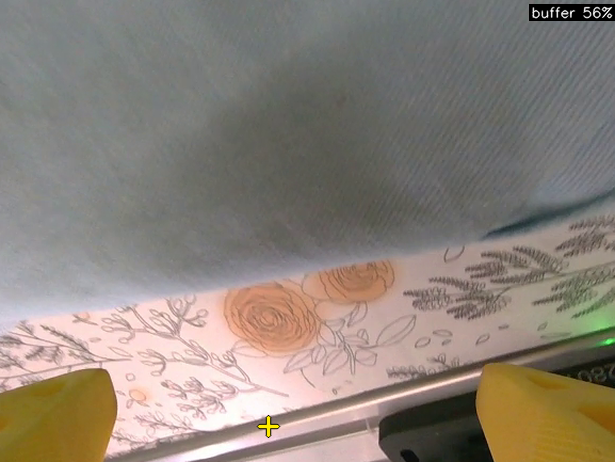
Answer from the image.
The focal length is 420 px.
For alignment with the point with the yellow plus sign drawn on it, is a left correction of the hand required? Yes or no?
Yes.

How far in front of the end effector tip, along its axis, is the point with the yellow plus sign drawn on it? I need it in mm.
Approx. 73mm.

